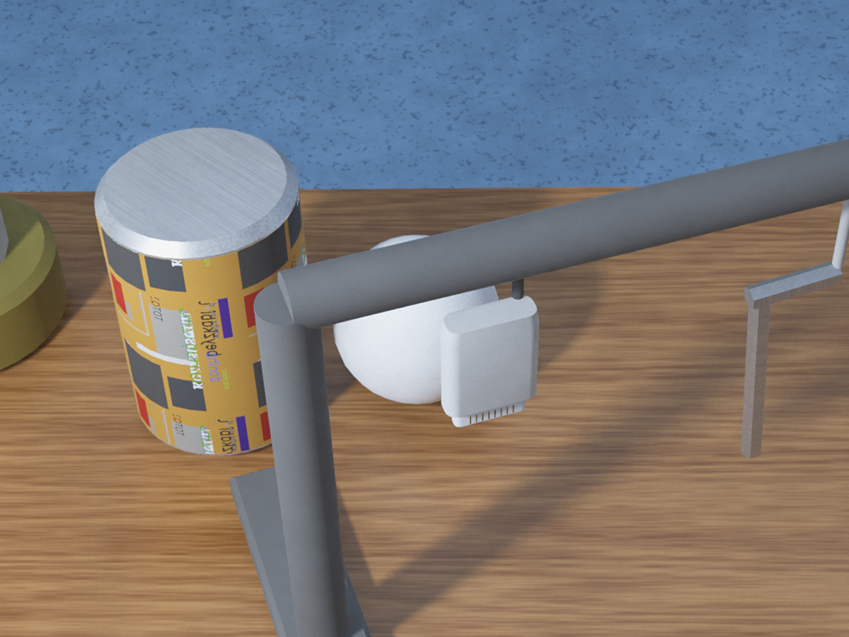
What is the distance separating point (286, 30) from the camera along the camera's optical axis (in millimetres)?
2080

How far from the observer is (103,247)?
597 mm

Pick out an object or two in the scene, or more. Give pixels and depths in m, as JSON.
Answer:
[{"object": "plug", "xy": [489, 359], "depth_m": 0.492}, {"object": "hex key", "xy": [759, 340], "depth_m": 0.537}]

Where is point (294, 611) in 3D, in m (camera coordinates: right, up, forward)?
(-0.044, -0.099, 0.558)

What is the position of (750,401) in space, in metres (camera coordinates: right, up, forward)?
(0.111, -0.028, 0.559)

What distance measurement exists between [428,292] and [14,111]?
1.598 m

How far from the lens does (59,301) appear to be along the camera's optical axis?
69.6 centimetres

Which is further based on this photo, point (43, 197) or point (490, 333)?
point (43, 197)

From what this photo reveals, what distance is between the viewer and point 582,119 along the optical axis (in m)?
1.927

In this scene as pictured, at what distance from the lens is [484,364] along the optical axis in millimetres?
493

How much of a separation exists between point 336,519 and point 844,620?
0.190m

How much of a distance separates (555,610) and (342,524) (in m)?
0.088

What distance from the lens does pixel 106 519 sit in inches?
24.54

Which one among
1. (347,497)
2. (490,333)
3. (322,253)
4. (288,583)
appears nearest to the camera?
(490,333)

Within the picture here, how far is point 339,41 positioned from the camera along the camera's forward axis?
2.058 m

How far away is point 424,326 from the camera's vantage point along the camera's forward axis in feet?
2.026

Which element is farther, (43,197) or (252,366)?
(43,197)

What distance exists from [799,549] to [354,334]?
0.184 meters
